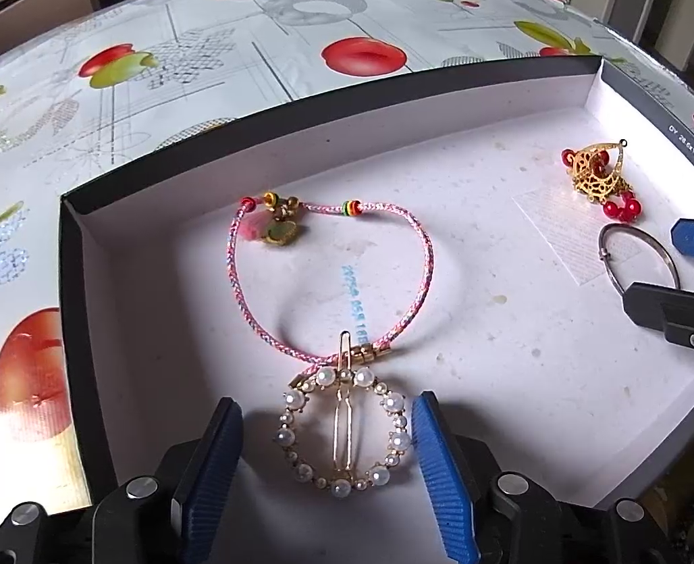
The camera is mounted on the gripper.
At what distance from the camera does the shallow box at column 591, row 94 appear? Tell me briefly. It's roughly 21.3 centimetres from the lens.
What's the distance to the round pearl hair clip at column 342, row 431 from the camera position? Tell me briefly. It's roughly 12.3 centimetres from the lens.
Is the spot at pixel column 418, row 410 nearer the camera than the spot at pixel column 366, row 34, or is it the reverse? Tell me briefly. The nearer one is the spot at pixel column 418, row 410.
